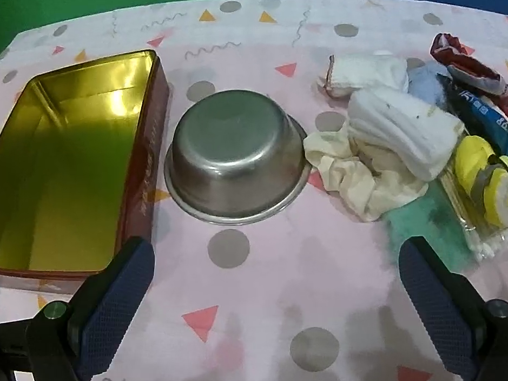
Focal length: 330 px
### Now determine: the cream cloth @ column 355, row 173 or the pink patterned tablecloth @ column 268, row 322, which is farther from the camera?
The cream cloth.

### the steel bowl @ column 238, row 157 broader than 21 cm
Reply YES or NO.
NO.

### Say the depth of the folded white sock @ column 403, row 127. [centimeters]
Approximately 20.7 cm.

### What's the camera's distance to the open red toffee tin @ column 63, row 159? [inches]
Approximately 11.6 in.

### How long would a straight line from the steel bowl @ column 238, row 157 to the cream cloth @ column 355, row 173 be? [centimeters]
Approximately 8.6 cm.

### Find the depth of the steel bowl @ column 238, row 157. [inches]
Approximately 9.5 in.

